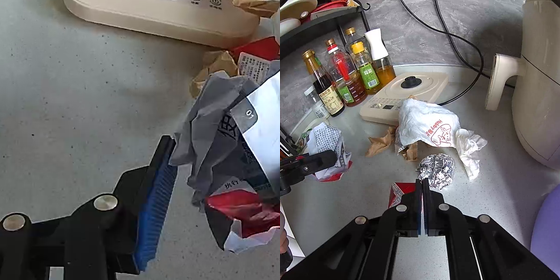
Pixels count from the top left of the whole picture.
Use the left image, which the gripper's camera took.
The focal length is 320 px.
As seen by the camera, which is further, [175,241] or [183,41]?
[183,41]

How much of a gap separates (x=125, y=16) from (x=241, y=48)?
0.295 feet

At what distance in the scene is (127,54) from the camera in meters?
0.242

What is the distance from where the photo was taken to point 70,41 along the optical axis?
0.786ft

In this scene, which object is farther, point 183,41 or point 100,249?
point 183,41

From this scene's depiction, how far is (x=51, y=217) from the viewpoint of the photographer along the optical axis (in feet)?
0.609

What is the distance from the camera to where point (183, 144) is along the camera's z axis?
0.117 meters

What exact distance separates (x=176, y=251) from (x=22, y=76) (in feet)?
0.514

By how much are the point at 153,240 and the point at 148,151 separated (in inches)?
4.91

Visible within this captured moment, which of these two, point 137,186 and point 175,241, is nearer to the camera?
point 137,186

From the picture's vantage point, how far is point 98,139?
8.28 inches

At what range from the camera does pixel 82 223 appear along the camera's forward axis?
0.264 ft

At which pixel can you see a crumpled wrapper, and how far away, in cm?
(256, 141), 10.0 cm

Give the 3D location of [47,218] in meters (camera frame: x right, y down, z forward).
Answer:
(-0.057, 0.049, 0.185)

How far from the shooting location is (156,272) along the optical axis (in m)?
0.179

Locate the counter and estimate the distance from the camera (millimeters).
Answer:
(23, 105), 213 millimeters

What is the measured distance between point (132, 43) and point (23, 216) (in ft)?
0.628

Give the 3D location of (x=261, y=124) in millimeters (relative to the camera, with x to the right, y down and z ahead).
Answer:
(40, -5, 100)

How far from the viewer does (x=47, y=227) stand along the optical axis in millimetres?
88
